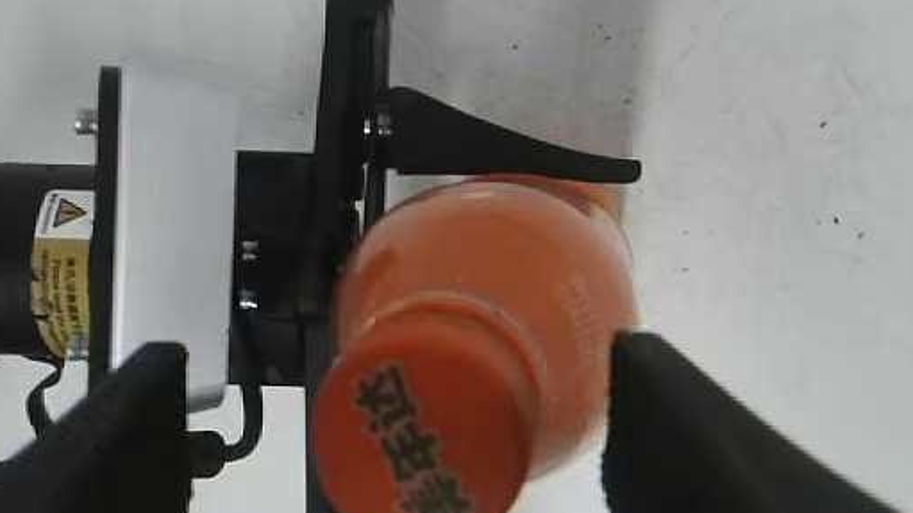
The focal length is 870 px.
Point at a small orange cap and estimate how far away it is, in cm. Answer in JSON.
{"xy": [426, 404], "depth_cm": 10.7}
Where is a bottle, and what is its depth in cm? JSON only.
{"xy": [485, 297], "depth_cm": 13.3}
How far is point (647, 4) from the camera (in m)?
0.32
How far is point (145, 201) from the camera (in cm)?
16.0
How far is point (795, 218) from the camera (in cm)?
32.2
